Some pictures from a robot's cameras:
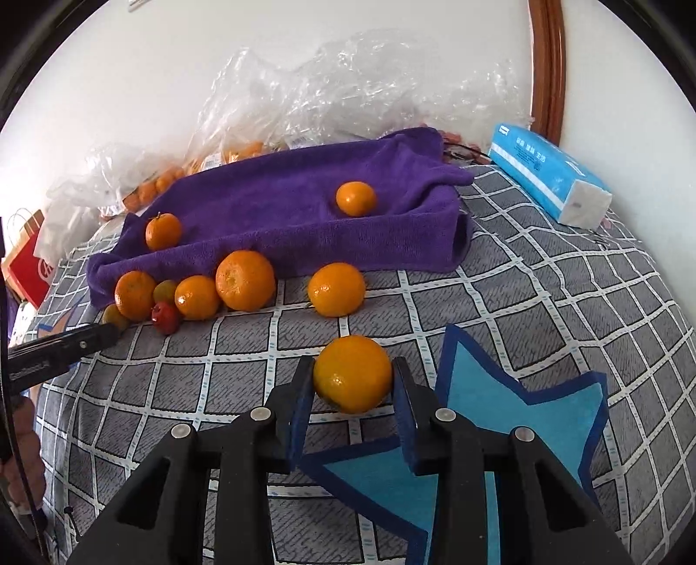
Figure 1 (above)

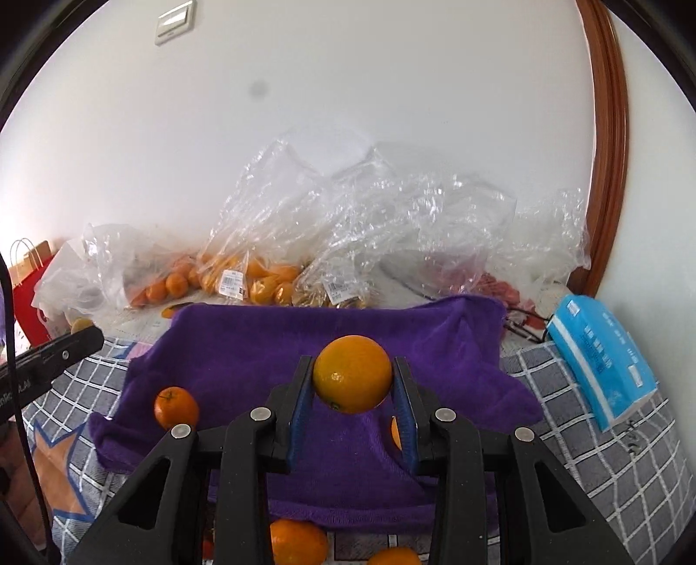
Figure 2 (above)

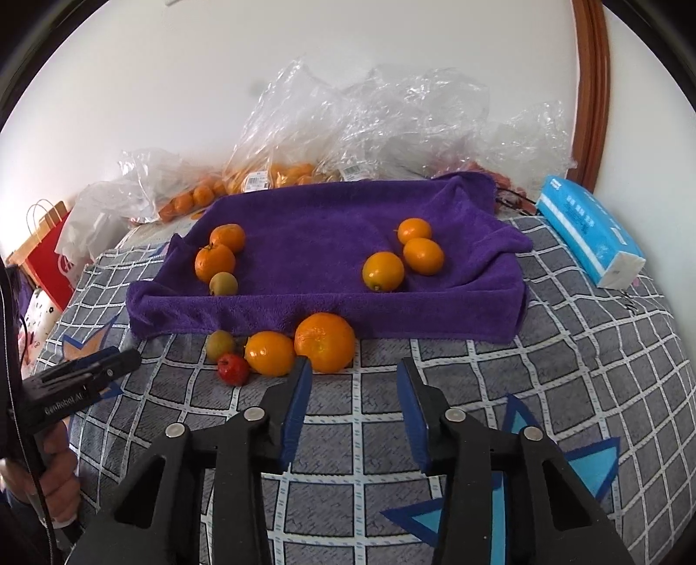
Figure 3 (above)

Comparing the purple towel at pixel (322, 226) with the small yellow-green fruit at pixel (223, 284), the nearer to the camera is the small yellow-green fruit.
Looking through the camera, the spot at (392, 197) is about 318 mm away.
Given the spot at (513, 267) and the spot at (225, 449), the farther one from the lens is the spot at (513, 267).
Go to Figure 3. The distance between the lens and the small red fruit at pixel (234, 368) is 165 mm.
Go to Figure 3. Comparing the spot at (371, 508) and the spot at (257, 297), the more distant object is the spot at (257, 297).
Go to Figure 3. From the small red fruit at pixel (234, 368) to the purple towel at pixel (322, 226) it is 195 mm.
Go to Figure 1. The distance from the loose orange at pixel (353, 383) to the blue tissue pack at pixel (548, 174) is 270 mm.
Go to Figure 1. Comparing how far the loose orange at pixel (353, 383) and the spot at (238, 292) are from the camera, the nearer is the loose orange at pixel (353, 383).
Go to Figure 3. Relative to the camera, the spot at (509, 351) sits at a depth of 173 mm.
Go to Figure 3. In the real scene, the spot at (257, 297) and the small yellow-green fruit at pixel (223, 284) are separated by 59 mm, point to point.
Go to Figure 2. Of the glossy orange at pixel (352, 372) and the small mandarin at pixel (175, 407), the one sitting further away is the small mandarin.
